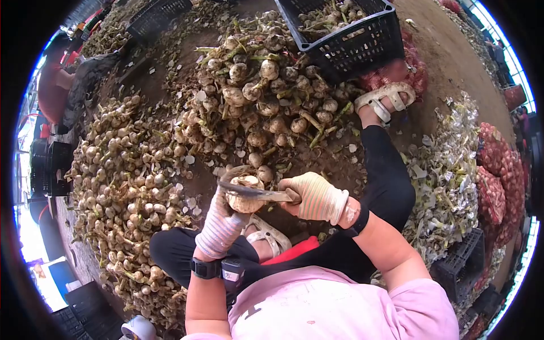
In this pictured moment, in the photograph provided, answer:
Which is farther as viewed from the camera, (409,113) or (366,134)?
(409,113)

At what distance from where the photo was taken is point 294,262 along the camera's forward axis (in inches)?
16.21

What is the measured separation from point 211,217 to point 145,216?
1.843 feet

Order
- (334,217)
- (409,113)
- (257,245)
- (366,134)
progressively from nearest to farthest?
1. (334,217)
2. (366,134)
3. (257,245)
4. (409,113)

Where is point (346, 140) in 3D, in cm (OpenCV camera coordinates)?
(26.0, -14.0, 61.5)

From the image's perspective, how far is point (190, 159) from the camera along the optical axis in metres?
0.648

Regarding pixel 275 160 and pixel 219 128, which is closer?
pixel 219 128

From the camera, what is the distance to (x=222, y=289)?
24.9cm

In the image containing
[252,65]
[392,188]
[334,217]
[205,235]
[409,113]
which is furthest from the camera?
[409,113]

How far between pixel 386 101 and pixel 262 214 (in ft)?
1.962

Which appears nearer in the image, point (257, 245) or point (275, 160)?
point (257, 245)

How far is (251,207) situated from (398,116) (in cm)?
75.7

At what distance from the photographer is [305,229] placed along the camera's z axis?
0.633m

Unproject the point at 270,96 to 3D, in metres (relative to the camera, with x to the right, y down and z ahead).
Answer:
(-0.023, -0.248, 0.494)

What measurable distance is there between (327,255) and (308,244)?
0.086 m

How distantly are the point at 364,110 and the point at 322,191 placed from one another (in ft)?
1.433

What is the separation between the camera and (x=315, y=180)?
28.5 cm

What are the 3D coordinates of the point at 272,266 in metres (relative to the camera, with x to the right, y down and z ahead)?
(-0.013, 0.237, 0.417)

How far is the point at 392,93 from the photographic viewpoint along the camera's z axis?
1.363 feet

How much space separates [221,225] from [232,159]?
0.438 meters

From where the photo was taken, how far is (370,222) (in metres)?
0.269

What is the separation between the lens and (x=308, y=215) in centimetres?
28.0

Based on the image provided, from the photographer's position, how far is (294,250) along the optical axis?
18.85 inches
